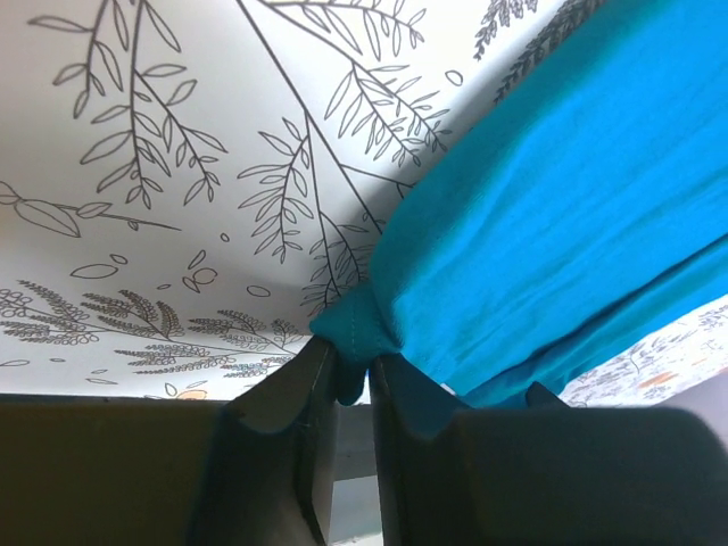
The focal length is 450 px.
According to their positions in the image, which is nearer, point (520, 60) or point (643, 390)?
point (520, 60)

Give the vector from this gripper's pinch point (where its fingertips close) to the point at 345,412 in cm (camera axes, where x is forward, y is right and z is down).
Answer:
(7.5, -0.4, 5.0)

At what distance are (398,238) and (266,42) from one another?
5.9 cm

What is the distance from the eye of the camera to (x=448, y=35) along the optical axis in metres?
0.08

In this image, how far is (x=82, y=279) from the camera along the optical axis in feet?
0.32

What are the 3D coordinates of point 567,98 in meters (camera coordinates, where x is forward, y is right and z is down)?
(0.094, 0.045, -0.038)

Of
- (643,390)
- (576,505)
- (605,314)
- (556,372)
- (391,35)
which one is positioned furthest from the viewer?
(643,390)

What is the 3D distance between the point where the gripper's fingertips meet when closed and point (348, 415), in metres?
0.10

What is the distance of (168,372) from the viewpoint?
0.457ft

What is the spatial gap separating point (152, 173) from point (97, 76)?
1.9 centimetres

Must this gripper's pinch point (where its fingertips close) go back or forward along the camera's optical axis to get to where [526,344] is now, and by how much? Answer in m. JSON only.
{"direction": "forward", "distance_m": 0.062}

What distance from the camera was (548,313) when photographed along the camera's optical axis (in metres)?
0.19

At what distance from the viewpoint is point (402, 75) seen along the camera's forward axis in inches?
3.26

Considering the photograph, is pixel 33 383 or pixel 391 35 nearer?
pixel 391 35

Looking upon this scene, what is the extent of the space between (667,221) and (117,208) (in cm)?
18.0

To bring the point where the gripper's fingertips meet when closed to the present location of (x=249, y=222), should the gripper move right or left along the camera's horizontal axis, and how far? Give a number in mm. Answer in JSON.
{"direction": "left", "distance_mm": 22}

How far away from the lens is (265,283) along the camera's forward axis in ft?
0.39

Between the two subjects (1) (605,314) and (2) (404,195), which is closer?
(2) (404,195)

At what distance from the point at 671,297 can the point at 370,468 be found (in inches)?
9.30

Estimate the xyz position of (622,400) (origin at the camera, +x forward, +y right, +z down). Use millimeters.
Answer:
(504, 306, 141)

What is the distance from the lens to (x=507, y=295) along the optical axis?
16.5cm

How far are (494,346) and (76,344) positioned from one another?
0.16 m

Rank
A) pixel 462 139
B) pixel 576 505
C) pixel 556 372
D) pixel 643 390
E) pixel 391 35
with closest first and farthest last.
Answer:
pixel 576 505, pixel 391 35, pixel 462 139, pixel 556 372, pixel 643 390

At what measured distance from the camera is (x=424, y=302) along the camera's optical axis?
144 mm

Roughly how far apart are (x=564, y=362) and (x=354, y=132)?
20.5 centimetres

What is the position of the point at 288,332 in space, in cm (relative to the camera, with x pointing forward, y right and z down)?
(14.3, -2.1, 1.8)

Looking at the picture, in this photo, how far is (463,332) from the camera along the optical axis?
0.18 m
